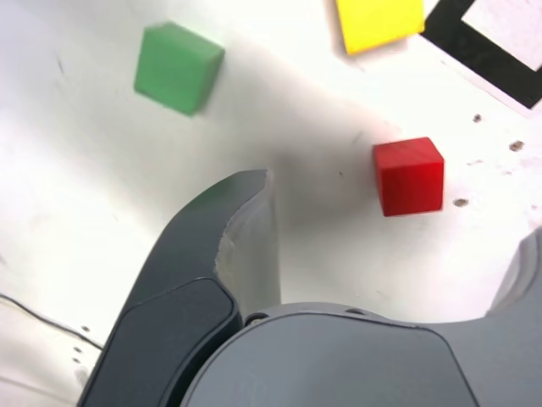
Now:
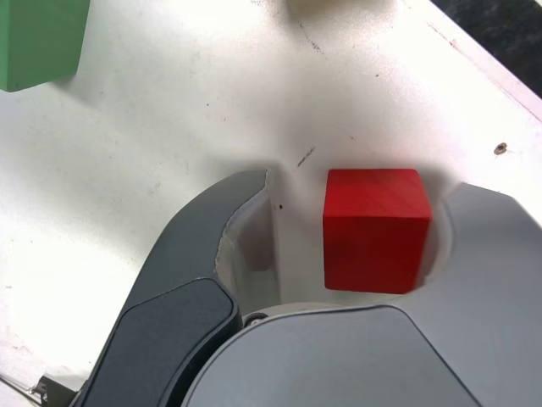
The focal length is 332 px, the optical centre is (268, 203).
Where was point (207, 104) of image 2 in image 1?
[294, 112]
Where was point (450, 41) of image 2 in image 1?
[442, 60]
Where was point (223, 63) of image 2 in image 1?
[306, 85]
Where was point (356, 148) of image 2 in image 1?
[390, 129]
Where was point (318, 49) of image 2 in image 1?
[364, 72]
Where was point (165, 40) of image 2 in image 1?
[269, 75]
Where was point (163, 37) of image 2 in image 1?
[267, 74]
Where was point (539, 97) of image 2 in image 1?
[497, 86]
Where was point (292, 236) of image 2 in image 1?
[349, 193]
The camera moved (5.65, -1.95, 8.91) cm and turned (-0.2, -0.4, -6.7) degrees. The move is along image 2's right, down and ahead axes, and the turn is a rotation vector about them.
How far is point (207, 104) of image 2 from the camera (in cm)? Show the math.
In image 1: (294, 112)
Lens distortion: small
Corrected for the turn = (294, 112) rotated by (0.2, 0.4, 6.7) degrees = (307, 114)
Disparity in x = 307 - 207 = 100 px
Pixels from centre = 307 - 268 = 39 px
Depth = (focal length * move right - pixels from centre * move ahead) / disparity = (332 * 5.65 - 39 * 8.91) / 100 = (1875.8 - 347.49) / 100 = 1528.31 / 100 = 15.3 cm
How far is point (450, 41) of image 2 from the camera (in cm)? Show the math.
In image 1: (442, 60)
Lens distortion: small
Corrected for the turn = (442, 60) rotated by (0.2, 0.4, 6.7) degrees = (461, 80)
Disparity in y = 80 - 41 = 39 px
Pixels from centre = 80 - 203 = -123 px
Depth = (focal length * move down - pixels from centre * move ahead) / disparity = (332 * (-1.95) - (-123) * 8.91) / 39 = (-647.4 - (-1095.93)) / 39 = 448.53 / 39 = 11.5 cm
